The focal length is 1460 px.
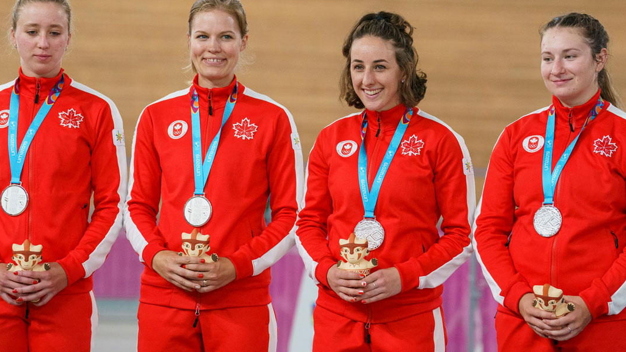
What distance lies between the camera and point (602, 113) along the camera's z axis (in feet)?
17.2

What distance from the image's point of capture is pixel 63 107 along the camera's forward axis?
5.61m

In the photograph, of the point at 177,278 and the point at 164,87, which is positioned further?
the point at 164,87

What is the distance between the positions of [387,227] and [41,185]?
1.29 m

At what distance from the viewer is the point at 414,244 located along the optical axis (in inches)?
206

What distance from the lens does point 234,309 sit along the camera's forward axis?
5.22 metres

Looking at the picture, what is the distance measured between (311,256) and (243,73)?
11.5 metres

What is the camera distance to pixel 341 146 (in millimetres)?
5488

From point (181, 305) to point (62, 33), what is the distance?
1.23m

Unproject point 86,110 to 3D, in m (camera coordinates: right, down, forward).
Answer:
(-0.88, -0.25, 5.66)

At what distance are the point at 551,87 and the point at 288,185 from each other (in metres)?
1.05

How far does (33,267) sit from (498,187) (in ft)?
5.50

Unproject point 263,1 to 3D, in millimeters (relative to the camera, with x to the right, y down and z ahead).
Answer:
(-585, -2067, 17314)

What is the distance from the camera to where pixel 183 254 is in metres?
5.09

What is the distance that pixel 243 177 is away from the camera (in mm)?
5409

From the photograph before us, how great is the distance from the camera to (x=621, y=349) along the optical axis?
15.8ft

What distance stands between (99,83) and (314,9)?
2711 mm

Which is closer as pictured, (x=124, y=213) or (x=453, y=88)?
(x=124, y=213)

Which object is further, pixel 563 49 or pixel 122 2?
pixel 122 2

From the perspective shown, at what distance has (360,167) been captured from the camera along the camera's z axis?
210 inches

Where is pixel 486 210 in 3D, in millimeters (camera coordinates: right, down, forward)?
(628, 123, 5300)
